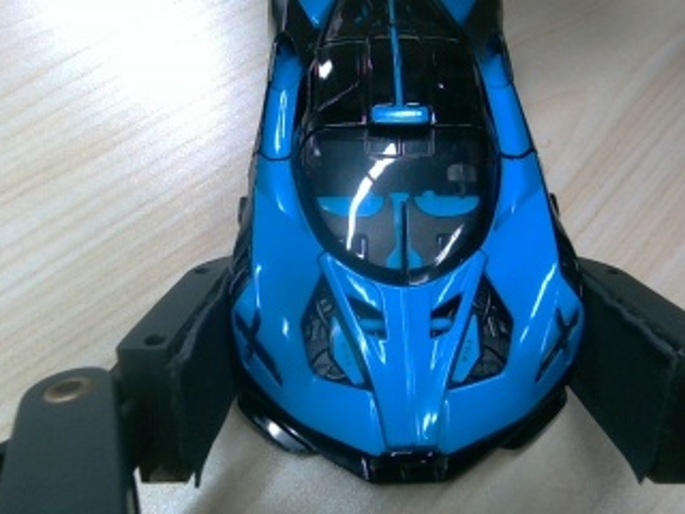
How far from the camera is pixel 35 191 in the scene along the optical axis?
5.12 inches

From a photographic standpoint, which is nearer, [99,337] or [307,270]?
[307,270]

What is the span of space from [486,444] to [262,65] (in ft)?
0.442

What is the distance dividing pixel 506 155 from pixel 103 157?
0.111 meters

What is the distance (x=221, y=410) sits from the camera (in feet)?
0.253

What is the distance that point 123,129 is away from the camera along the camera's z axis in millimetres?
142

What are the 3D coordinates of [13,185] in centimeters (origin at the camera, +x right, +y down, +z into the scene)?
(-9.2, -2.0, 13.1)

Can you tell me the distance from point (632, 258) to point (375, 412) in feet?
0.276

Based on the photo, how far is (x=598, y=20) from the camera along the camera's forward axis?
0.544ft

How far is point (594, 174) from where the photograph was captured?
0.424 feet

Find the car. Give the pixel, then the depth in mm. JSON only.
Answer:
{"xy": [397, 258], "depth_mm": 81}

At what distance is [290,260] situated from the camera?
0.081 metres

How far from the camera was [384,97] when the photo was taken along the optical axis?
87 mm

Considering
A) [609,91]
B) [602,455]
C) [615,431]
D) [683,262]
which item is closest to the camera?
[615,431]

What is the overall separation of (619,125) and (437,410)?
116mm

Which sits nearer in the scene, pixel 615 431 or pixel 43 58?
pixel 615 431

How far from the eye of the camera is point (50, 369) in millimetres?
105

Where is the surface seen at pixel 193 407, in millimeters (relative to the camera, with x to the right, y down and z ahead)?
(-21, 21, 66)
